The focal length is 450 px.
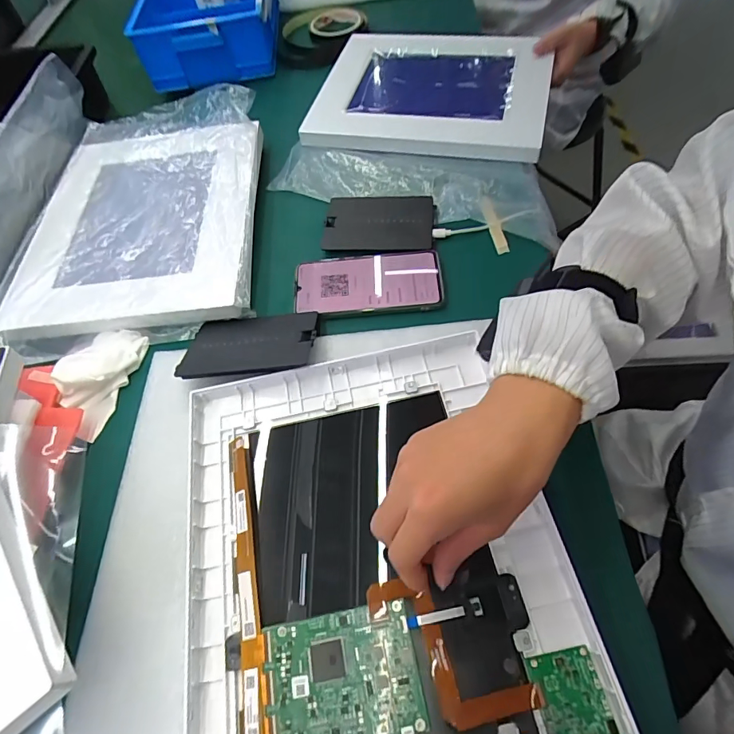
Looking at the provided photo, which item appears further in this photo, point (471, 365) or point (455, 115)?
point (455, 115)

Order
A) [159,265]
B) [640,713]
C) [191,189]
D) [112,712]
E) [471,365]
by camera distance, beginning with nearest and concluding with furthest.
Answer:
[640,713] < [112,712] < [471,365] < [159,265] < [191,189]

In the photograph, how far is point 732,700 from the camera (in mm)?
390

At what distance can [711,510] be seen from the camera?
33.8cm

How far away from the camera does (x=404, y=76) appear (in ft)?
1.99

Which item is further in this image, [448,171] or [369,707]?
[448,171]

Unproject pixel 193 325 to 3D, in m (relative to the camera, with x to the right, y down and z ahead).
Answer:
(-0.172, -0.042, 0.449)

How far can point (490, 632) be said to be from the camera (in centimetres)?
28.6

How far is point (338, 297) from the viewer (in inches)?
17.78

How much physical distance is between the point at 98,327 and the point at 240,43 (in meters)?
0.46

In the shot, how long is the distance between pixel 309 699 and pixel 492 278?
1.240 feet

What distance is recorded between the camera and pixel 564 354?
0.26m

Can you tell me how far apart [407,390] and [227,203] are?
0.983 feet

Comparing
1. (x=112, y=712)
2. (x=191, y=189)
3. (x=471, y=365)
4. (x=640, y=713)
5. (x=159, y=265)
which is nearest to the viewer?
(x=640, y=713)

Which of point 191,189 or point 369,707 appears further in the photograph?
point 191,189

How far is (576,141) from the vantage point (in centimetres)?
101.2

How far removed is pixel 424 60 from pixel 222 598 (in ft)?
2.26

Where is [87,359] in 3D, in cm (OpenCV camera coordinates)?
(-26.2, -0.7, 42.5)

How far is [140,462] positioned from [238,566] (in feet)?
0.43

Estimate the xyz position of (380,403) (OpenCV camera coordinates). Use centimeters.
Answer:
(1.1, 3.1, 38.3)

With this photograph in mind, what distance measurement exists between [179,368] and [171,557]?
15.6cm

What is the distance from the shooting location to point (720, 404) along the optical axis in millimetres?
371

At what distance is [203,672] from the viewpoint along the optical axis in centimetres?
29.4
